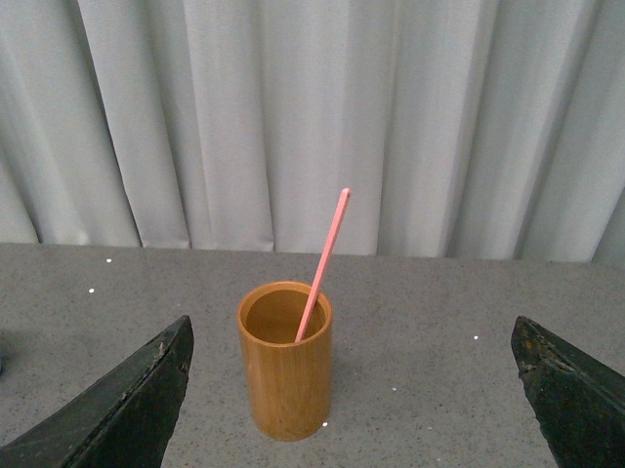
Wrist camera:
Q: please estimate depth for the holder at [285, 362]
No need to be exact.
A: Relative to the camera, the holder at [285, 362] sits at a depth of 307 millimeters.
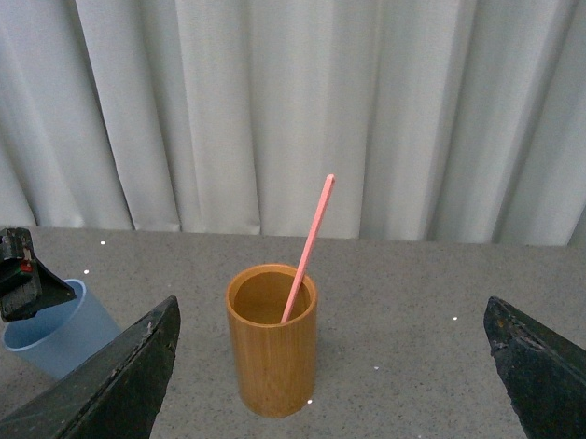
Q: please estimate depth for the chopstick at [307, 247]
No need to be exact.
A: Relative to the camera, the chopstick at [307, 247] sits at a depth of 338 millimeters.
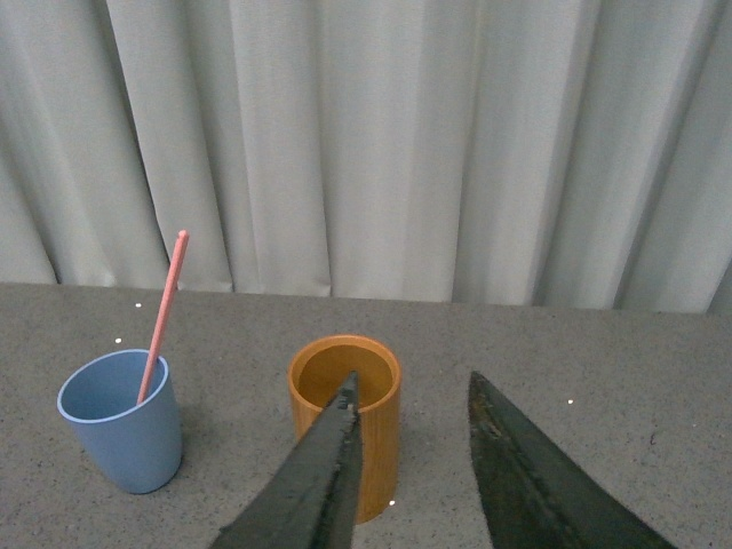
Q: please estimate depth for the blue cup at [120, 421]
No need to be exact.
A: Relative to the camera, the blue cup at [120, 421] sits at a depth of 332 millimeters.
